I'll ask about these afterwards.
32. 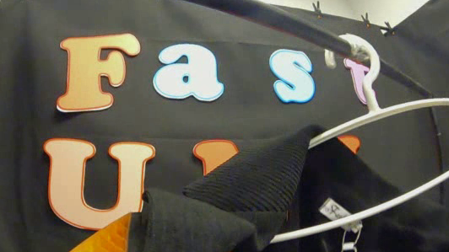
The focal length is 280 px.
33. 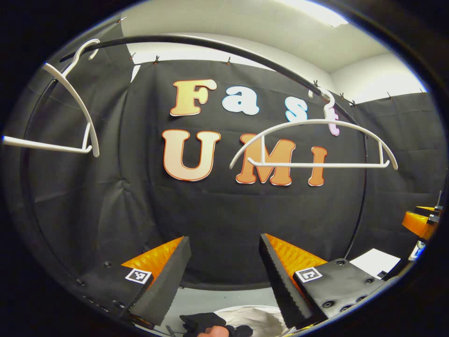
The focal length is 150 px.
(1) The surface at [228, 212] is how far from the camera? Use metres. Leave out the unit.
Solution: 0.830
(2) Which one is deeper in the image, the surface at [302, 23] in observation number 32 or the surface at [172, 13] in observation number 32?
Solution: surface at [172, 13] in observation number 32
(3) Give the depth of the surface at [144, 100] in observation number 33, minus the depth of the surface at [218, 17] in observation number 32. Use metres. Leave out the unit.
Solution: -0.213
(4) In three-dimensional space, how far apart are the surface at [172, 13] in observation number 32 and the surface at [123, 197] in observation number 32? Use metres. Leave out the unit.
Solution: 0.754
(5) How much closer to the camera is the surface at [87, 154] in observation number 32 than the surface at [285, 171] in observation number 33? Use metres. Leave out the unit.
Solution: 0.159
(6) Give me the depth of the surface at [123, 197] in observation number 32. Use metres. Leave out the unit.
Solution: 0.694
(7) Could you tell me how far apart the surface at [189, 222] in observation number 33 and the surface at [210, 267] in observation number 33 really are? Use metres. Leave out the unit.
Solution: 0.446
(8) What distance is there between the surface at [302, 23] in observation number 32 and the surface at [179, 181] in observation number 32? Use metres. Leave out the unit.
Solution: 0.651
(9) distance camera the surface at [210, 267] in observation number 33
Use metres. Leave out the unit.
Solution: 0.832
